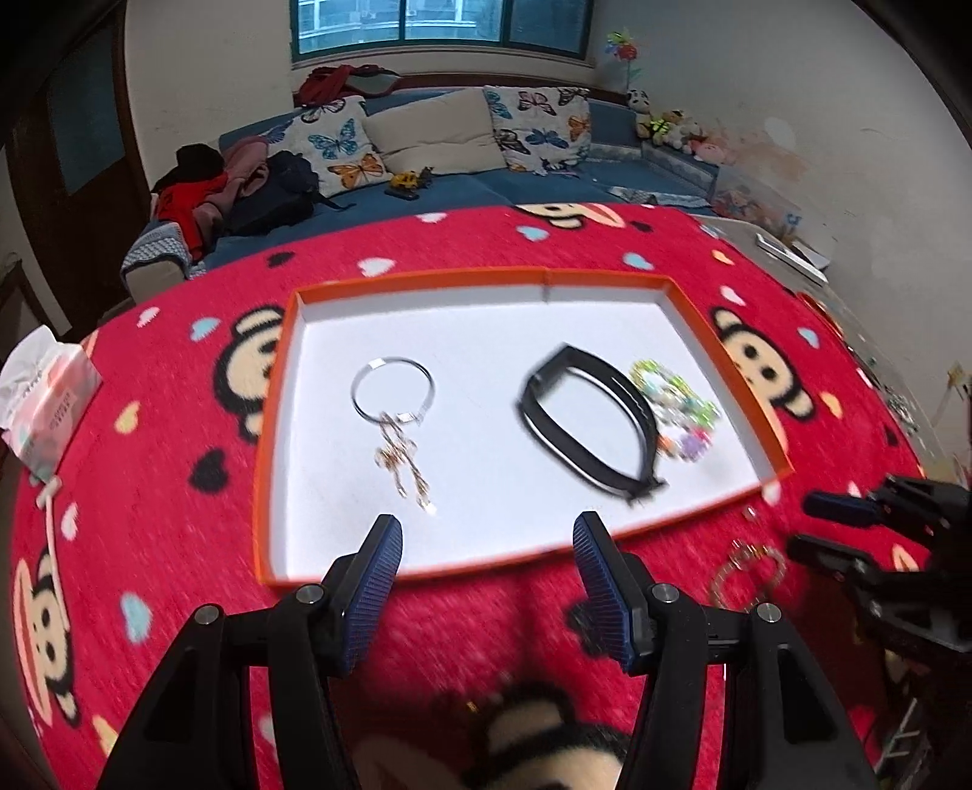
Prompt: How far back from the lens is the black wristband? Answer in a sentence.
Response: That's 22.1 centimeters.

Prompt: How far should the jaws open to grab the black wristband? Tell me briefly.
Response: Best guess: 8.6 centimeters.

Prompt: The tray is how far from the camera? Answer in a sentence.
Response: I'd say 18.8 centimeters.

